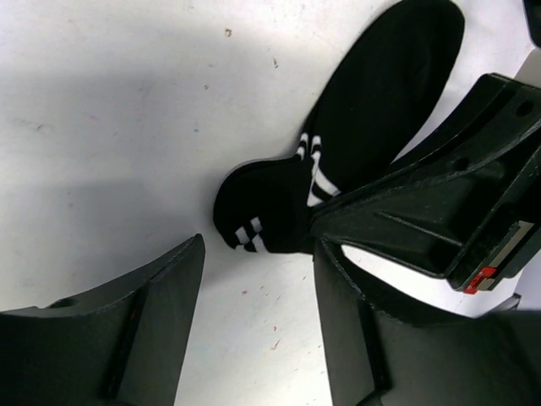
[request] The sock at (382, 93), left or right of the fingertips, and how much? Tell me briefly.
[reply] Should be 6.9 centimeters to the right.
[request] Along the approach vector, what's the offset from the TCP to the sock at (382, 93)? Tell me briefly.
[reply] Roughly 8.8 centimeters ahead of the tips.
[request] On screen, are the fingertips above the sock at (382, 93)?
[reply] No.
